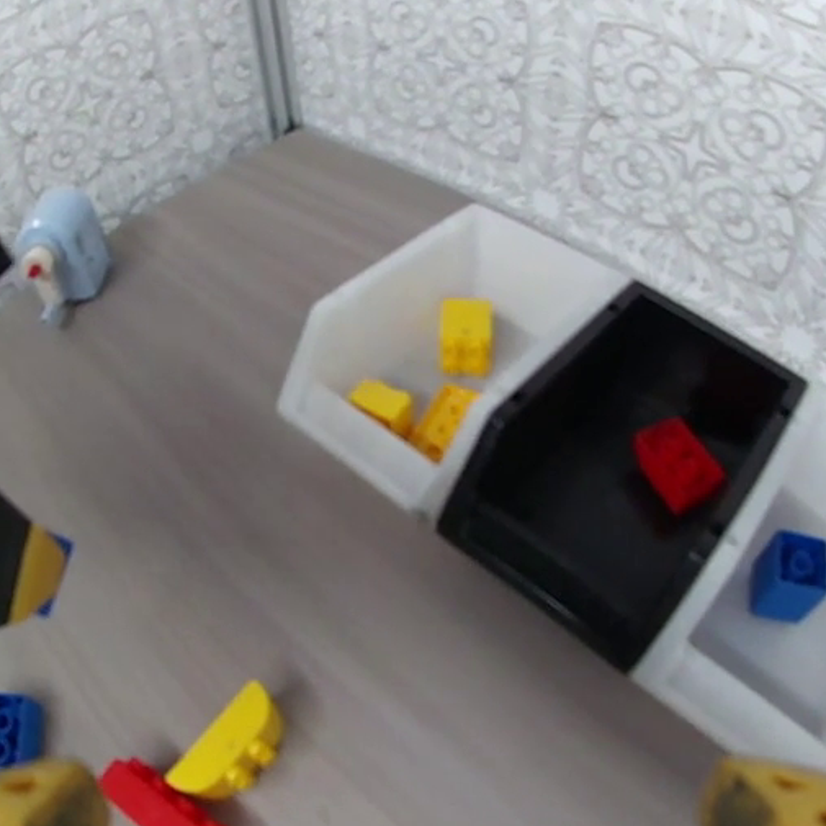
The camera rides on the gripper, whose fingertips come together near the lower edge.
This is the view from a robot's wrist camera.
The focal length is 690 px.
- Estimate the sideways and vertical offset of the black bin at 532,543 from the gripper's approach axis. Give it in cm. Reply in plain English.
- Aligning the claw with the black bin at 532,543 in the tool frame takes 5.4 cm right and 8.8 cm down.
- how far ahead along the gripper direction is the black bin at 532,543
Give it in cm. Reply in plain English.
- To be level with the black bin at 532,543, the gripper must still advance 20.6 cm.
